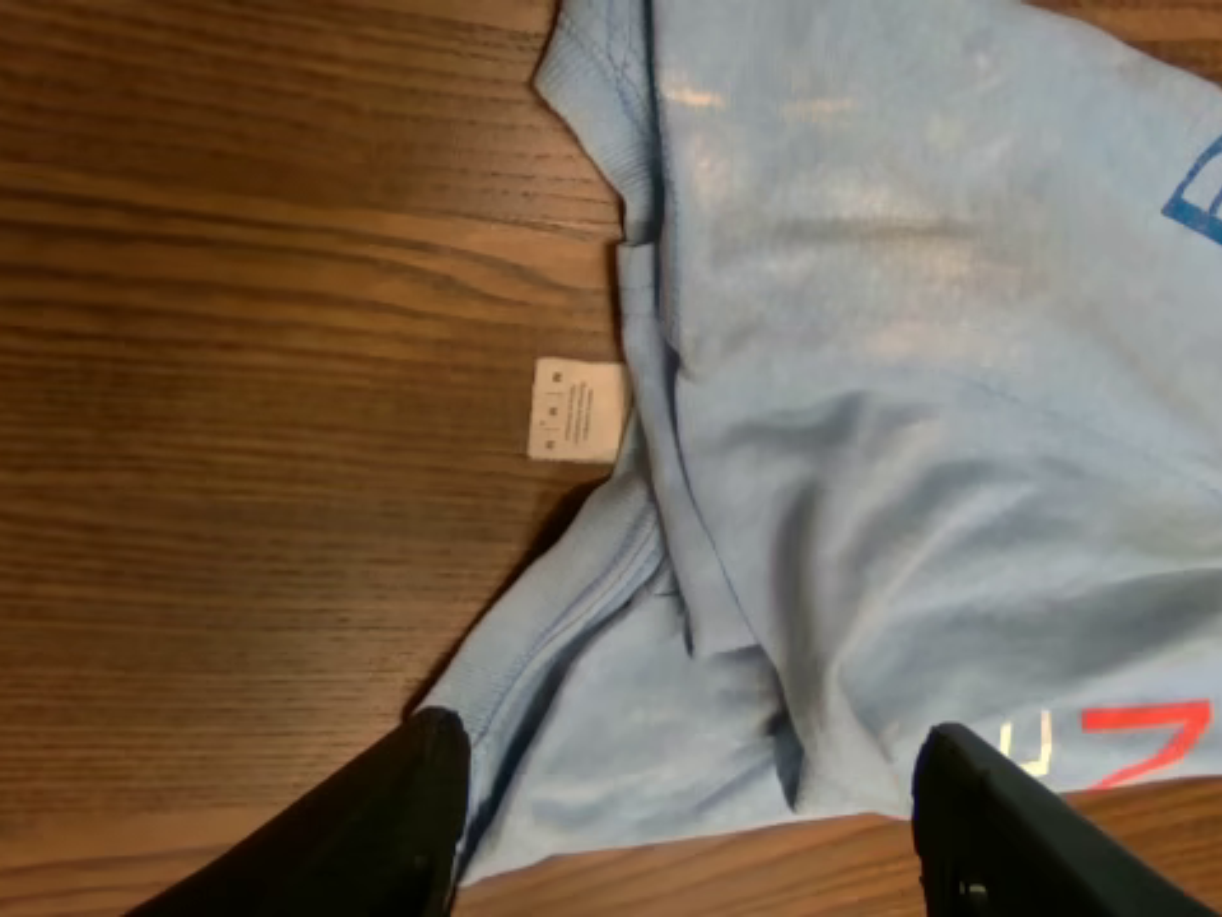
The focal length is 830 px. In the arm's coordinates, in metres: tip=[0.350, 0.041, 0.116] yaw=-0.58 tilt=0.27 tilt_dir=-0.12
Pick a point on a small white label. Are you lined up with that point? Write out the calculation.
Small white label: at (579, 390)
Going straight down, the gripper lands at: (578, 433)
Offset right in the image ≈ 0.000 m
Offset up in the image ≈ 0.011 m
Image right, in the arm's axes = (cos(yaw), sin(yaw)) = (cos(-0.58), sin(-0.58)) = (0.836, -0.548)
Image up, in the arm's axes = (-sin(yaw), cos(yaw)) = (0.548, 0.836)
Move = offset right * image right + offset up * image up = 0.000 * (0.836, -0.548) + 0.011 * (0.548, 0.836) = (0.006, 0.009) m
Goal = tip + move = (0.350, 0.041) + (0.006, 0.009) = (0.356, 0.050) m
Length of the move = sqrt(0.006^2 + 0.009^2) = 0.011 m
Lined up (within 0.02 m)? 0.011 < 0.02, so yes
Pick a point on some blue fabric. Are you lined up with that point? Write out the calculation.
Blue fabric: at (1060, 485)
Going straight down, the gripper lands at: (578, 433)
Offset right in the image ≈ 0.143 m
Offset up in the image ≈ -0.025 m
Image right, in the arm's axes = (cos(yaw), sin(yaw)) = (cos(-0.58), sin(-0.58)) = (0.836, -0.548)
Image up, in the arm's axes = (-sin(yaw), cos(yaw)) = (0.548, 0.836)
Move = offset right * image right + offset up * image up = 0.143 * (0.836, -0.548) + (-0.025) * (0.548, 0.836) = (0.106, -0.099) m
Goal = tip + move = (0.350, 0.041) + (0.106, -0.099) = (0.456, -0.058) m
Length of the move = sqrt(0.106^2 + (-0.099)^2) = 0.145 m
Lined up (within 0.02 m)? 0.145 >= 0.02, so no
